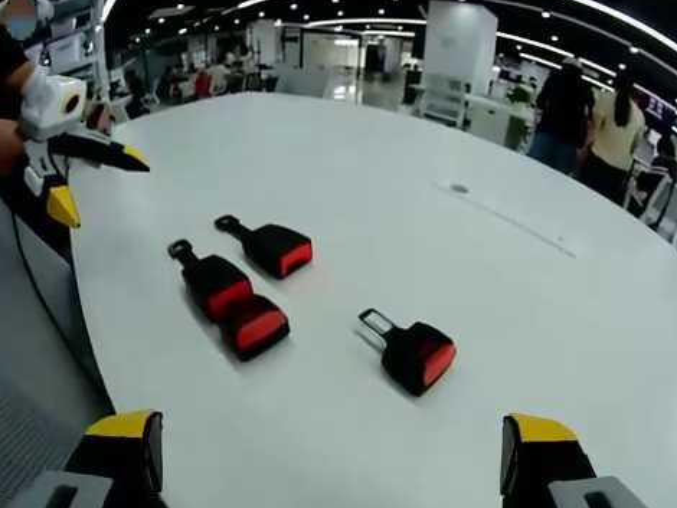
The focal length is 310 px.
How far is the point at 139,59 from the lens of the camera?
14.461ft

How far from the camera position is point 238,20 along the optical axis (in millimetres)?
5040

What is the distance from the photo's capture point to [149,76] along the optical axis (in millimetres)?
4704

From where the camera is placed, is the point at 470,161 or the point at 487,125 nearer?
the point at 470,161

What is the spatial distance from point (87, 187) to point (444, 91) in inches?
122.77

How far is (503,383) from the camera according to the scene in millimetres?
233

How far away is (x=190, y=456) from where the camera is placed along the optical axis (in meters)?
0.165

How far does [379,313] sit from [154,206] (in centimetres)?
40.8

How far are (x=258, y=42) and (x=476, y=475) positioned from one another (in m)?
7.178

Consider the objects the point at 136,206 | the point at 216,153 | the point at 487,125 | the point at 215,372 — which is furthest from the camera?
the point at 487,125

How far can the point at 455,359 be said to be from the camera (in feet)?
0.834

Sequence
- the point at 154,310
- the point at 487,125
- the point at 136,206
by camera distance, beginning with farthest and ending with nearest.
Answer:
the point at 487,125 > the point at 136,206 > the point at 154,310

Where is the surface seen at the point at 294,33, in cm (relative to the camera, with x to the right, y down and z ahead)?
(-78.8, -438.6, 488.4)

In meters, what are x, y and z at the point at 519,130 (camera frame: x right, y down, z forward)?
(1.623, -1.123, 2.240)

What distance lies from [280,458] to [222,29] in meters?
7.459

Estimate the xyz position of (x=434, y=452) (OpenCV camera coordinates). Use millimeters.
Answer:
(73, 145, 184)

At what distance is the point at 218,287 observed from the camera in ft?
0.857

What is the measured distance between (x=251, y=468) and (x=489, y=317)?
0.270 metres

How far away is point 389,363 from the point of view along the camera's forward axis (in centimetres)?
23.6

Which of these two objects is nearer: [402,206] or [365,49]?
[402,206]

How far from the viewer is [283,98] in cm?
137.4

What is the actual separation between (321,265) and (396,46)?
6437 mm

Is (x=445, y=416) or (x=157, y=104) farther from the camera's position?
(x=157, y=104)
